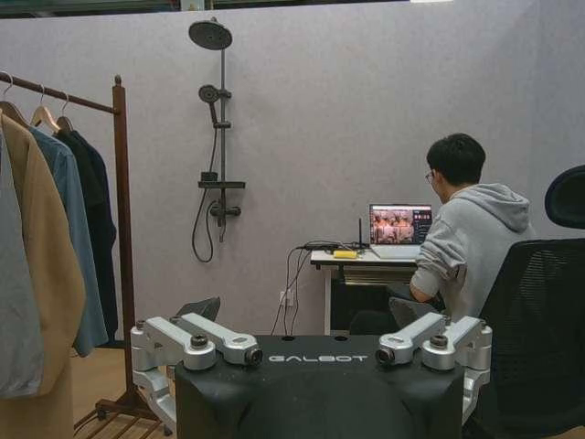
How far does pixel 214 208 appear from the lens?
7.291ft

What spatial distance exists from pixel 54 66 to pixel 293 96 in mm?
1584

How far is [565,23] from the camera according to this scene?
5.841 ft

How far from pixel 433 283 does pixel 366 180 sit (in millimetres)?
1136

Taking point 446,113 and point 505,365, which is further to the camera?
point 446,113

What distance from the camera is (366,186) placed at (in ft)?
7.097

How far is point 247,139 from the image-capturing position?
221.5 centimetres

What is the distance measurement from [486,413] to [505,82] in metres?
1.823

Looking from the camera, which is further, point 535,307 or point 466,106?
point 466,106

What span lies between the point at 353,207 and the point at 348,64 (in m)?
0.848

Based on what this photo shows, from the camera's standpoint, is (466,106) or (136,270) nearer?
(466,106)

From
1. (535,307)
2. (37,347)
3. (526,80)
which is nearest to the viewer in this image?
(37,347)

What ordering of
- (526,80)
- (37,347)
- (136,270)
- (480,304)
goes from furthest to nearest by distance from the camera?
(136,270)
(526,80)
(480,304)
(37,347)

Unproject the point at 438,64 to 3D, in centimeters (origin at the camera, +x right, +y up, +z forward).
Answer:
(86.7, 91.5, 206.6)

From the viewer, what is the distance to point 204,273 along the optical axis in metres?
2.309

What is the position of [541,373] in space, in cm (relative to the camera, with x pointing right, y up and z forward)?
(72.9, -43.8, 102.6)

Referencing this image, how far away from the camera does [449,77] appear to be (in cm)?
206.6

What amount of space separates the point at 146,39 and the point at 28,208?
5.850 ft

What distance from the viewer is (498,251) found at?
1.086 metres

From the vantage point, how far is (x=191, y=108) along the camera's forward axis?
7.338 ft

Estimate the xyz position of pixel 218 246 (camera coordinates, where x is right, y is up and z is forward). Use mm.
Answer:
(-446, -156, 2286)

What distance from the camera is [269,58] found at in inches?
85.21

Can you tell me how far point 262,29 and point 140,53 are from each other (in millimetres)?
791
